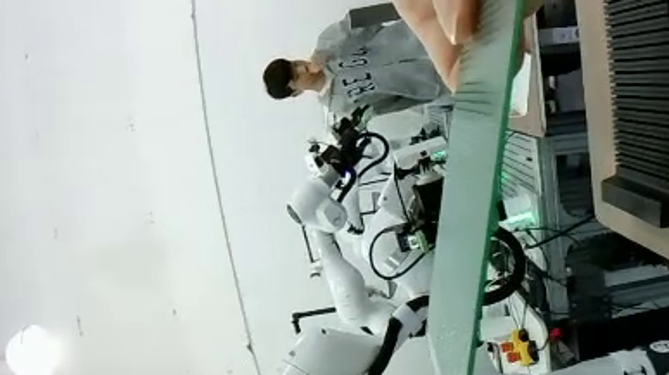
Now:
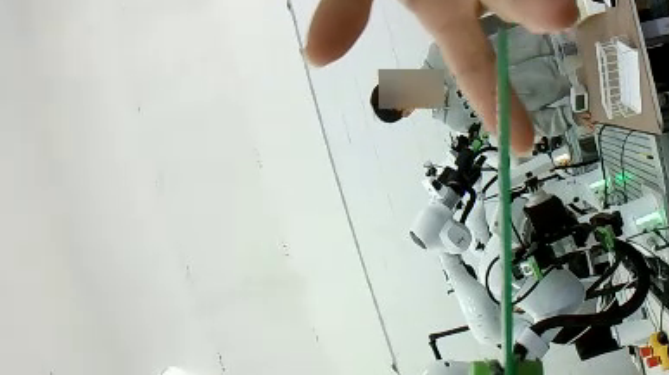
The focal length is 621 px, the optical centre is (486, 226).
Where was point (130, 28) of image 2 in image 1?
out of view
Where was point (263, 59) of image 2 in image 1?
[156, 21]
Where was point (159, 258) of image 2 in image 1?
[28, 213]
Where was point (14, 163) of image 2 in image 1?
out of view
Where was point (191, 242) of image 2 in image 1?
[60, 200]
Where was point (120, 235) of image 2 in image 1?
out of view
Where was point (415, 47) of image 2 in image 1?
[307, 28]
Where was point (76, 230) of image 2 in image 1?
out of view
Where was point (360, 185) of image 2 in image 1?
[234, 160]
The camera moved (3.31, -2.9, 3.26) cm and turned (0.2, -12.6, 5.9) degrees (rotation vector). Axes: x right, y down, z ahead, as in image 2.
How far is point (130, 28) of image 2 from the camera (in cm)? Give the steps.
Same point in image 1: out of view, so can't triangulate
Depth ≈ 433.4 cm
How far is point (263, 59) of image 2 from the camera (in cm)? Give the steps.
Same point in image 1: (156, 21)
Lens distortion: too large to triangulate
Depth ≈ 456.3 cm
